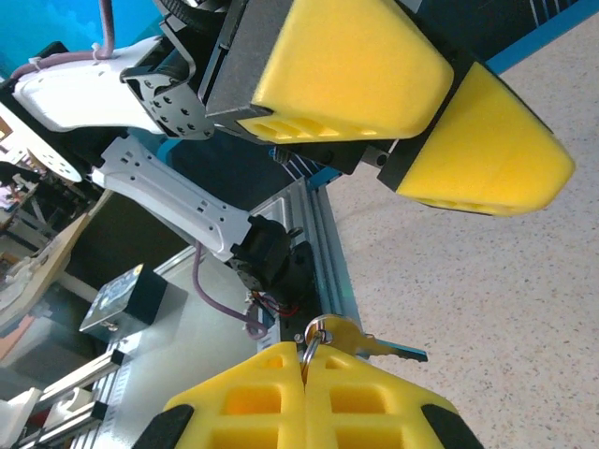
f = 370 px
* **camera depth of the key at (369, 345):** 11 centimeters
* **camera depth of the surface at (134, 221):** 210 centimeters
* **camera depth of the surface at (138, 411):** 65 centimeters
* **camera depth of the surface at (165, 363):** 69 centimeters
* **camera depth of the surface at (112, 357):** 79 centimeters
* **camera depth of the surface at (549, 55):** 58 centimeters
